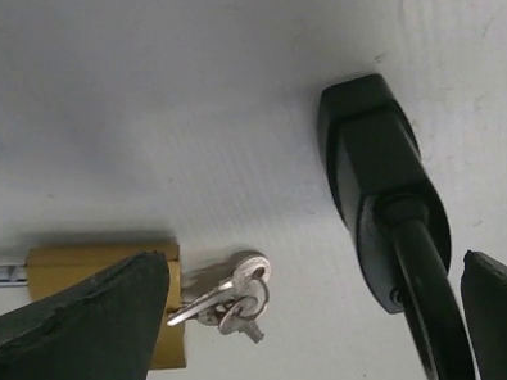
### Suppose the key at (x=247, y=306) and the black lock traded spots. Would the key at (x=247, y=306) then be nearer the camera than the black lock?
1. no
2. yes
2

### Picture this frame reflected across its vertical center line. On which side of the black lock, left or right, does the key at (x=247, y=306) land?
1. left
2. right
2

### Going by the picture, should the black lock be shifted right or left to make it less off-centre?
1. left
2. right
1

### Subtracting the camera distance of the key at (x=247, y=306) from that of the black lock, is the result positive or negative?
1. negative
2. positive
1

